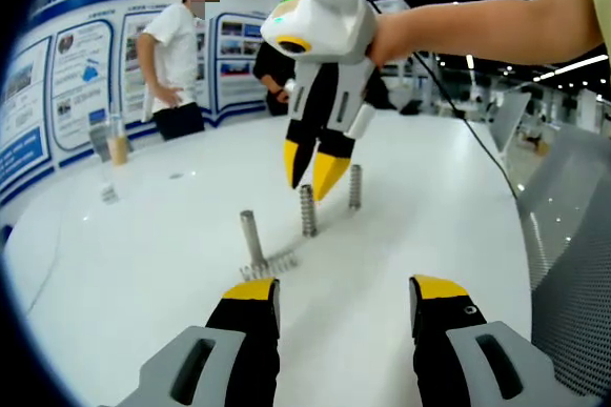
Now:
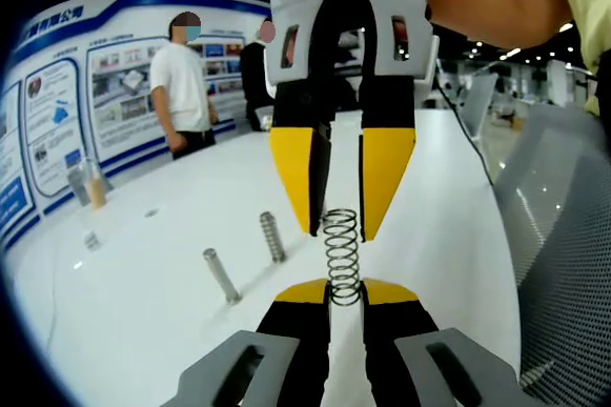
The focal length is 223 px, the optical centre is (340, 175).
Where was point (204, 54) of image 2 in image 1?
[243, 33]
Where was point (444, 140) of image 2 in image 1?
[469, 152]
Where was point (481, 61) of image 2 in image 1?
[514, 80]
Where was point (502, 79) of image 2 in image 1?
[533, 101]
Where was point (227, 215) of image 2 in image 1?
[258, 186]
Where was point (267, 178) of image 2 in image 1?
hidden
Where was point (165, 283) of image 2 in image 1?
[188, 242]
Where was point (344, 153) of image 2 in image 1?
[375, 147]
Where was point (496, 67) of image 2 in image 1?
[529, 88]
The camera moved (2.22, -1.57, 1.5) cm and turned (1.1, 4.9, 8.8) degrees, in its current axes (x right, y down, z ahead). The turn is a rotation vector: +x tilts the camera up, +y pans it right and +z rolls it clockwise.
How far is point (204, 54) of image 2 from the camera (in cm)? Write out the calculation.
In image 1: (243, 33)
Lens distortion: too large to triangulate
Depth by eye ~ 182.7 cm
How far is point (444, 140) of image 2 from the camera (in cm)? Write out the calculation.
In image 1: (469, 152)
Lens distortion: too large to triangulate
Depth by eye ~ 63.0 cm
